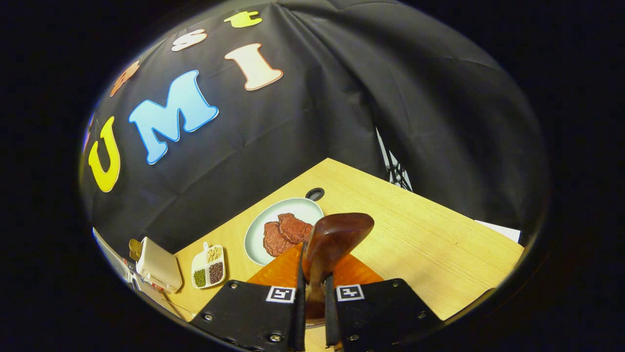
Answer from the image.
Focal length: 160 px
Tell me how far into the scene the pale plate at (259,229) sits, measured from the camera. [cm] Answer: 36 cm
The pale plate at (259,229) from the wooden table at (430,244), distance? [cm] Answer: 37 cm
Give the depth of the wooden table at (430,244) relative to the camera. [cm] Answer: 18 cm
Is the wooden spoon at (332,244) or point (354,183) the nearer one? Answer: the wooden spoon at (332,244)
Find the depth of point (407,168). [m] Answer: 0.61 m
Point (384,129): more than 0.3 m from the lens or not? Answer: yes
